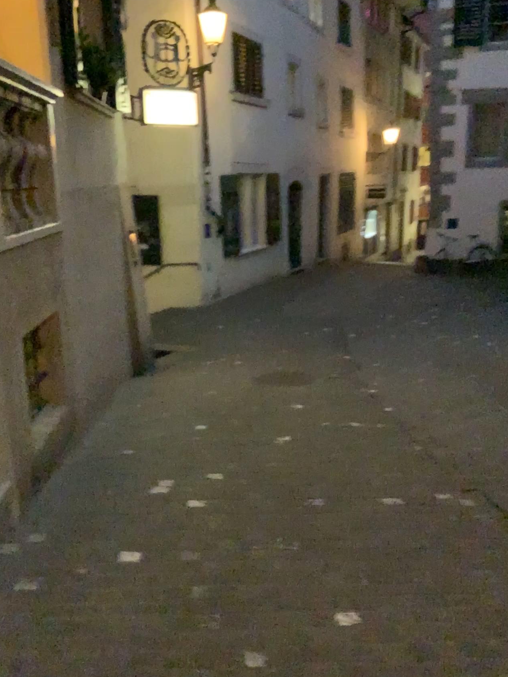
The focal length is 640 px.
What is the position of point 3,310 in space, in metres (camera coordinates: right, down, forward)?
(-1.19, -0.13, 3.07)

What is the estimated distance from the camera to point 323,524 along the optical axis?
3.30m

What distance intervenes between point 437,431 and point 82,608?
10.3 feet

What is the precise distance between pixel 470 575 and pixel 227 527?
117cm

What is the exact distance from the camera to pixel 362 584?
2.71 m

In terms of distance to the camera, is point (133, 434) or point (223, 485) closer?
point (223, 485)

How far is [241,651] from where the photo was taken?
7.43ft

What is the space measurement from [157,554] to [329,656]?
3.30 ft

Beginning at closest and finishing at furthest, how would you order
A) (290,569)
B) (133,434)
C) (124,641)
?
(124,641) < (290,569) < (133,434)

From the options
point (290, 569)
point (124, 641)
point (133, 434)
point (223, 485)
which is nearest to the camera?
point (124, 641)

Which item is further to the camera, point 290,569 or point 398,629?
point 290,569

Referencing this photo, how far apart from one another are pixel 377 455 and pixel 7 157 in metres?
2.92

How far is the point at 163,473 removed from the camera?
4.01 m

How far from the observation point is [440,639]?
7.69 feet

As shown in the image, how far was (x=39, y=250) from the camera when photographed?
152 inches

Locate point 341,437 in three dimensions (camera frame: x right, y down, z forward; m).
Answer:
(0.64, 0.73, 4.74)

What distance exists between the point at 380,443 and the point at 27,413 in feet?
7.89

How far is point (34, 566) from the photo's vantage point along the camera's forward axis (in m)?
2.82

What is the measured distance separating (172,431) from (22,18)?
2.98 meters

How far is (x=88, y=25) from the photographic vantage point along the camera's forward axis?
4.63m

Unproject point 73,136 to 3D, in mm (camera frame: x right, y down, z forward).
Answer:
(-1349, -1510, 4783)

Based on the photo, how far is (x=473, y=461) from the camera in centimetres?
427
